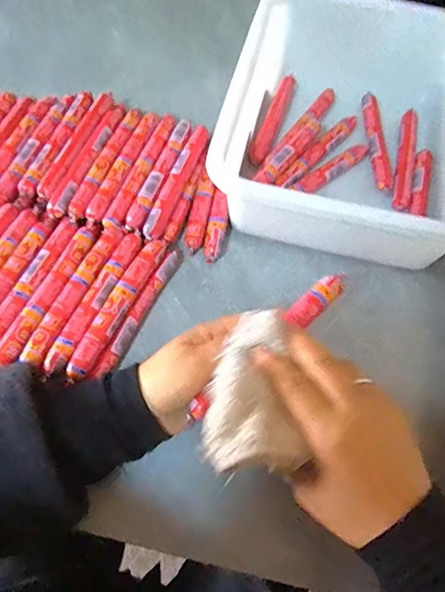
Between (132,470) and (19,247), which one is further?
(19,247)

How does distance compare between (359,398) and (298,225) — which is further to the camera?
(298,225)

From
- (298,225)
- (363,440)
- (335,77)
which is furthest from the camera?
(335,77)

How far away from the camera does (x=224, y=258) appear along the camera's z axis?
0.46m

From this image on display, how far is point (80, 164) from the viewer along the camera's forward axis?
469 millimetres

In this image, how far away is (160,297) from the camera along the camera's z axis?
43.7cm

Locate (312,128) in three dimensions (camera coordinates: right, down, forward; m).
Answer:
(0.101, -0.188, 0.500)

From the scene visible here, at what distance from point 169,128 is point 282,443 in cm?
37.8

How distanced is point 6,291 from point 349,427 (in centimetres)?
31.0

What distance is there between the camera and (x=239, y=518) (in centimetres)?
36.1

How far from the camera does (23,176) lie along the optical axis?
1.503 feet

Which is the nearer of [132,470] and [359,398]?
[359,398]

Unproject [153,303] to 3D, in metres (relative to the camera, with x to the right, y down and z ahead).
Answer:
(-0.067, 0.008, 0.433)

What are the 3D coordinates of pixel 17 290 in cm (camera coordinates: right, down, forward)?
(-18.2, -0.5, 39.7)

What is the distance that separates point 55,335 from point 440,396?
1.137ft

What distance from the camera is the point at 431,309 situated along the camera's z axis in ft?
1.43

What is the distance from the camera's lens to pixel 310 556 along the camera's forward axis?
34.8cm

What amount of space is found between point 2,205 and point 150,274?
16.8 cm

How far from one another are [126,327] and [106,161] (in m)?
0.19

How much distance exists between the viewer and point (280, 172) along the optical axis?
48.2cm

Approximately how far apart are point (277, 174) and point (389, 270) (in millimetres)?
154

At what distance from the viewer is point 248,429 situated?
0.836 feet

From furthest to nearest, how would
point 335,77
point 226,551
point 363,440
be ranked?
point 335,77 > point 226,551 > point 363,440
